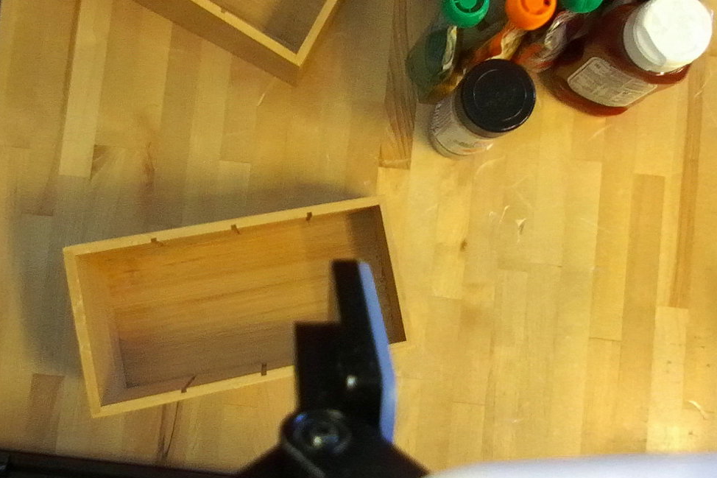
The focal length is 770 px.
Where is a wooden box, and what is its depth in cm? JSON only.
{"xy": [193, 296], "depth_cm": 67.0}
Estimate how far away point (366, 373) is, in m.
0.112
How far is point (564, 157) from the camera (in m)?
0.686
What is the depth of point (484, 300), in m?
0.677
